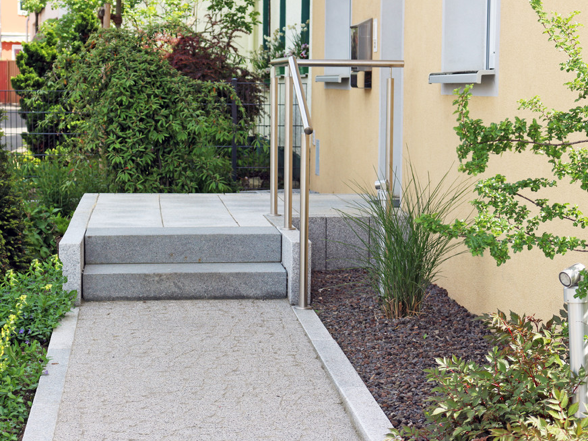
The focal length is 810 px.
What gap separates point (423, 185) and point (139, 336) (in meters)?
2.37

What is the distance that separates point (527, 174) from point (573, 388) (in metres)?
1.77

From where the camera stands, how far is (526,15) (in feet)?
13.5

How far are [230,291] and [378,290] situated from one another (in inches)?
39.8

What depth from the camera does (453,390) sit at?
272 centimetres

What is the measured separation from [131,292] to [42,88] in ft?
16.9

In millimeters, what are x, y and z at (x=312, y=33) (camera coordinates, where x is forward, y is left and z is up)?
(9666, -225, 2234)

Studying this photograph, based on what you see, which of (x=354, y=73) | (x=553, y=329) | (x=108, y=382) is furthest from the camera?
(x=354, y=73)

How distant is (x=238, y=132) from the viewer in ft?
29.4

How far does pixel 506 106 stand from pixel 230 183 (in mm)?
4661

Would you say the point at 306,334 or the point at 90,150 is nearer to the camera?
the point at 306,334

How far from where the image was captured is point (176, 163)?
25.8 feet

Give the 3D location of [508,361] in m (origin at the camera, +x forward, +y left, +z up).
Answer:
(2.95, -0.78, -0.51)

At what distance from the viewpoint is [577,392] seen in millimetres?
2508

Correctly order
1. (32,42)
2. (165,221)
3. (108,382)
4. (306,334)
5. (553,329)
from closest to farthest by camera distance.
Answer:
(553,329), (108,382), (306,334), (165,221), (32,42)

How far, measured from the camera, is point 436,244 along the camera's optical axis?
4.41 metres

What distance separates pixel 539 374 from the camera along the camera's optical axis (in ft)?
8.63

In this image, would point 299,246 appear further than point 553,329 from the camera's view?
Yes

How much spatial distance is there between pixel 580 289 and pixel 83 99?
6530 mm

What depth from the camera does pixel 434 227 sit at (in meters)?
2.48

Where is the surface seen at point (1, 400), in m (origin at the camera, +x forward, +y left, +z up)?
(3.28, 1.19, -0.73)

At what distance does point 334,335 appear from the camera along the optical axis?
4319 mm

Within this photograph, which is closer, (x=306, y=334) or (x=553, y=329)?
(x=553, y=329)
